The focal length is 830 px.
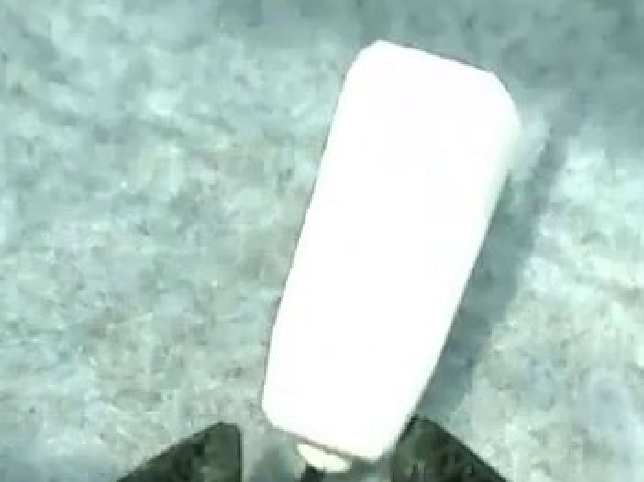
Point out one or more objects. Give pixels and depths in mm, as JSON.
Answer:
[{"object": "white socket", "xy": [399, 250], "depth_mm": 111}]

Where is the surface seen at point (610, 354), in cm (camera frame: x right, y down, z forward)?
(4.6, 1.8, 13.4)

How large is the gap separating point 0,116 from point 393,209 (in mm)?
65

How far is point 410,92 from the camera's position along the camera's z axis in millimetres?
109

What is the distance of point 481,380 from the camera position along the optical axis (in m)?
0.14

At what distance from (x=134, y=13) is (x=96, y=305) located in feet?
0.15

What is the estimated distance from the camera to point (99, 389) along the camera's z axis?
0.14m

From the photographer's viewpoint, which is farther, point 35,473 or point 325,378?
point 35,473

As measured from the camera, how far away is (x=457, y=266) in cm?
11.1

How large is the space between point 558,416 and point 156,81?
0.08 metres

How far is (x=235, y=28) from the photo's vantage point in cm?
12.8

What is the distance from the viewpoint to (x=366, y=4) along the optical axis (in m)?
0.13

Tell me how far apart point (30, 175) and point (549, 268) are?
0.08 metres

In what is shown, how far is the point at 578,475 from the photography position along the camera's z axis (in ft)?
0.45

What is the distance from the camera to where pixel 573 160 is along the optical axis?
5.11 inches

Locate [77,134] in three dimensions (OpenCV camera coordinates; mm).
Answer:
(-38, -17, 131)

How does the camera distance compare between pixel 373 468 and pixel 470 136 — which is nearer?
pixel 470 136

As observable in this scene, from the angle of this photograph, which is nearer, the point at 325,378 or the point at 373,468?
the point at 325,378
